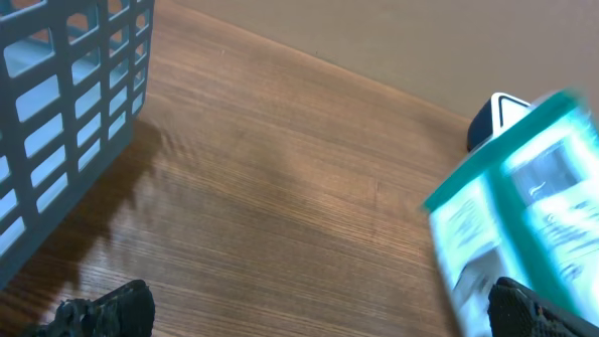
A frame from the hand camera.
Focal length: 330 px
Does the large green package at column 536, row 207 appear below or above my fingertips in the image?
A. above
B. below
A. above
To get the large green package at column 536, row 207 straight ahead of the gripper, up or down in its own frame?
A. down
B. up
A. down
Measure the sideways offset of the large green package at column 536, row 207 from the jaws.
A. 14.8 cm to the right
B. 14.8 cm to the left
A. 14.8 cm to the right
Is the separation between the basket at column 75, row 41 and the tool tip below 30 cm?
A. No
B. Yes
B. Yes
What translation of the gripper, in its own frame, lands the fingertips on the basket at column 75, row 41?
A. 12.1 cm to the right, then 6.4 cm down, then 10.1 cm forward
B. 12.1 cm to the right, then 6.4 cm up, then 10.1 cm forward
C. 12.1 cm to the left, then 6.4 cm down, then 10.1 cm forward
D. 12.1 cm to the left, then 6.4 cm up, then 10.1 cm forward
D. 12.1 cm to the left, then 6.4 cm up, then 10.1 cm forward
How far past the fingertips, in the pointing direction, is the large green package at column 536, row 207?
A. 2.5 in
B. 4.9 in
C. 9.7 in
B. 4.9 in
